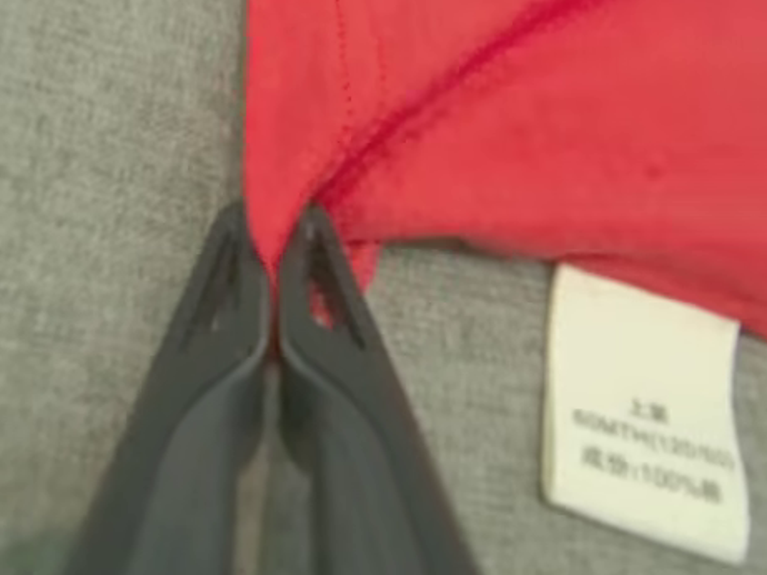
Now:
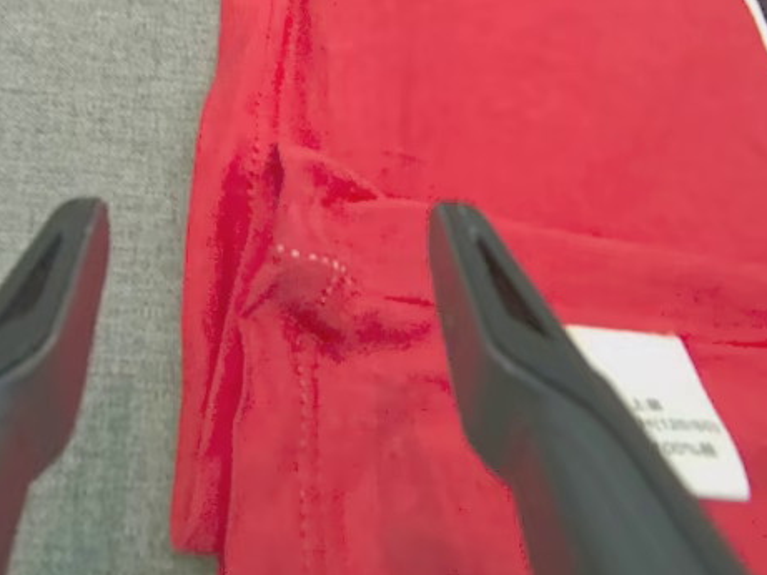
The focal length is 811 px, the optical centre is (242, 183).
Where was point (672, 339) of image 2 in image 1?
moved
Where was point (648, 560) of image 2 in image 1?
on the gripper
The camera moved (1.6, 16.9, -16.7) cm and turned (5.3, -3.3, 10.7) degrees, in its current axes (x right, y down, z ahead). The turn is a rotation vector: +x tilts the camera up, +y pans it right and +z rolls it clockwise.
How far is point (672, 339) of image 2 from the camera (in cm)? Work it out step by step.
In image 1: it moved, so can't triangulate
Depth by eye ≈ 15.4 cm
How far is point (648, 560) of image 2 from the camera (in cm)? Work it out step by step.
In image 1: it moves with the camera, so can't triangulate
Depth by eye ≈ 6.2 cm
